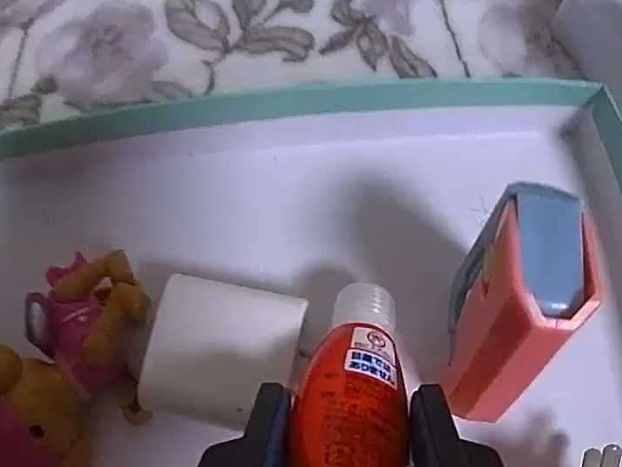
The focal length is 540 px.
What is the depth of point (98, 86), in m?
0.22
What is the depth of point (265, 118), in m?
0.19
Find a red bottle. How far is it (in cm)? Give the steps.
Pixel: (347, 419)
Edges: (290, 412), (408, 414)
Size in the image = √((408 - 290)² + (414 - 412)²) = 118 px
Real size ≈ 2.6 cm
Distance from the camera = focal length · real size / size in the image = 540 · 2.6 / 118 = 11.9 cm
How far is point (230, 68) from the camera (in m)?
0.22
